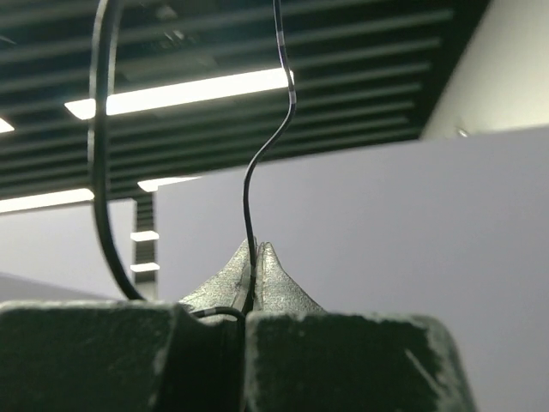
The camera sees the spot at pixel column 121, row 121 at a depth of 2232 millimetres.
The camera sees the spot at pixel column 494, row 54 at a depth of 1508 millimetres.
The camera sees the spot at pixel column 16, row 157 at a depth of 2302 millimetres.
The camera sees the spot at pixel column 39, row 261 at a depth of 989 millimetres.
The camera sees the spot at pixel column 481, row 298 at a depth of 695 millimetres.
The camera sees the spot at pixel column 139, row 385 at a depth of 30 millimetres.
